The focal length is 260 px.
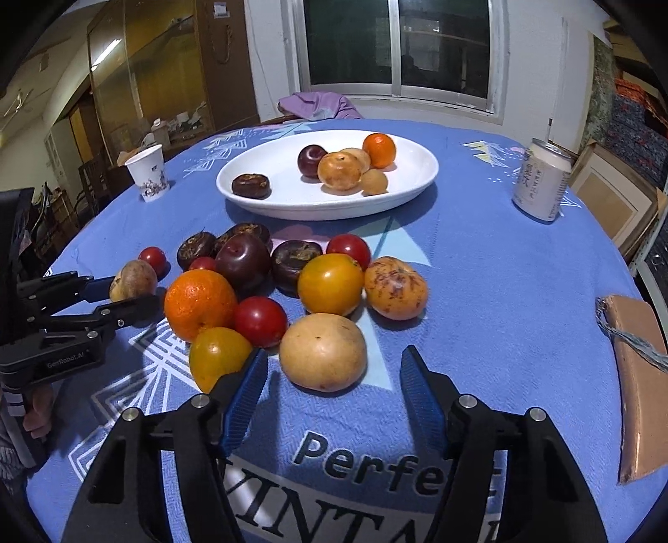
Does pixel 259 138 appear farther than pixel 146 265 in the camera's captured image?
Yes

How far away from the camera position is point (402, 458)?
0.327 feet

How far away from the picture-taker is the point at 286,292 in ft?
0.587

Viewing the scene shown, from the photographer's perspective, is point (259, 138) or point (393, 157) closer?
point (393, 157)

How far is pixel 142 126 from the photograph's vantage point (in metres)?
1.212

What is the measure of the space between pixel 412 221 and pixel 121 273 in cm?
25.7

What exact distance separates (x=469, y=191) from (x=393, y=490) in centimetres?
31.4

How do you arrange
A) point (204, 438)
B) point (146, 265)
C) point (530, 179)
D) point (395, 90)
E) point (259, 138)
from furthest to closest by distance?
point (395, 90), point (259, 138), point (530, 179), point (146, 265), point (204, 438)

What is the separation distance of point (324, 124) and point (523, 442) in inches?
23.90

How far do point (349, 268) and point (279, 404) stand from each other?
83 mm

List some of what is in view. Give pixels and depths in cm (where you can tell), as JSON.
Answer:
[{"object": "tan flat pouch", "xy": [638, 376]}, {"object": "silver drink can", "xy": [540, 186], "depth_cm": 20.2}, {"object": "speckled orange-red fruit", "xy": [395, 287], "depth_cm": 13.5}, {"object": "smooth pale tan round fruit", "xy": [322, 352], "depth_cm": 11.5}]

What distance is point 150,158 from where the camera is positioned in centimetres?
29.1

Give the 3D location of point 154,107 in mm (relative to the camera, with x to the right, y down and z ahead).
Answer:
(-1285, -1263, 1144)

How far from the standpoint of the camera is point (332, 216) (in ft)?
0.667

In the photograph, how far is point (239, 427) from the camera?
0.074 meters

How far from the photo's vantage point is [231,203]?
279mm

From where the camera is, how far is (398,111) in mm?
1101

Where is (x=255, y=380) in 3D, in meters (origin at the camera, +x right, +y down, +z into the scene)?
(-0.033, 0.040, 0.098)
